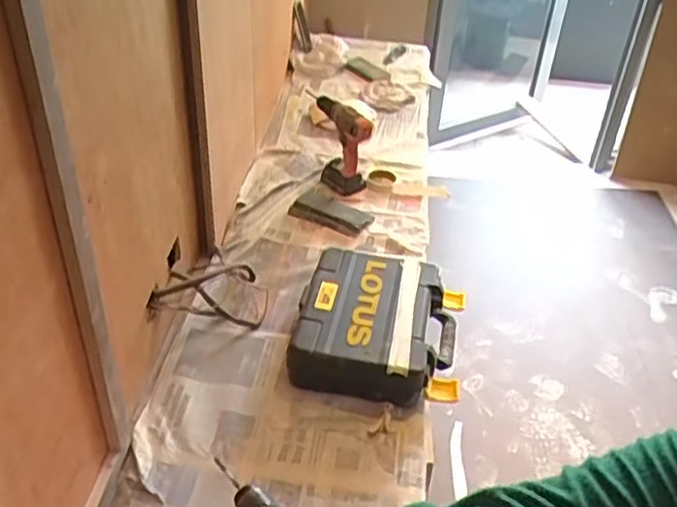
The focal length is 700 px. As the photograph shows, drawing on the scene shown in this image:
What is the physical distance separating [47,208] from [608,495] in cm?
70.8

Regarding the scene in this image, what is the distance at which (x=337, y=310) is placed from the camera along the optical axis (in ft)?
4.32

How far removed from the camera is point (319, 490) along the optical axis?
1.14 meters

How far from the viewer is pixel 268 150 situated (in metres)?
1.92

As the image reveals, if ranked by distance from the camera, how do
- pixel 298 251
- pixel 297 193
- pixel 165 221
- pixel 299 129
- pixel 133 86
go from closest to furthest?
1. pixel 133 86
2. pixel 165 221
3. pixel 298 251
4. pixel 297 193
5. pixel 299 129

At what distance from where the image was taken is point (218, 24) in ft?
4.59

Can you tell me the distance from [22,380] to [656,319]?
2.18 metres

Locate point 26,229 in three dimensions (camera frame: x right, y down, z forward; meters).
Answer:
(-0.348, -0.026, 0.785)

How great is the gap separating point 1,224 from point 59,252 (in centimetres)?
13.3

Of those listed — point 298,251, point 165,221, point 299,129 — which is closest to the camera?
point 165,221

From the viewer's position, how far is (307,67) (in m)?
2.30

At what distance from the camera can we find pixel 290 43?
2.26 m

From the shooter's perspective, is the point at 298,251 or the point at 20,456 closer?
the point at 20,456

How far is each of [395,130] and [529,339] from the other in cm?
88.3

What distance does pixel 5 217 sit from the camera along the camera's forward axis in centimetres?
74.1

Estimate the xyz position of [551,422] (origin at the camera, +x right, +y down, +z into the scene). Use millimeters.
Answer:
(654, 518, 2161)

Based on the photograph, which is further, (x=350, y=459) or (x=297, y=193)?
(x=297, y=193)

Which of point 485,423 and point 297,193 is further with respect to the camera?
point 485,423

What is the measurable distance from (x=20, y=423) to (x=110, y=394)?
0.25 m

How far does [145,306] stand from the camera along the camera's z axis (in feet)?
4.09

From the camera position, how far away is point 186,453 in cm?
117.2

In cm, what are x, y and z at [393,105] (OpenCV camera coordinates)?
(16.5, -44.4, 212.1)

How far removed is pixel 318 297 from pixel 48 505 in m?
0.59
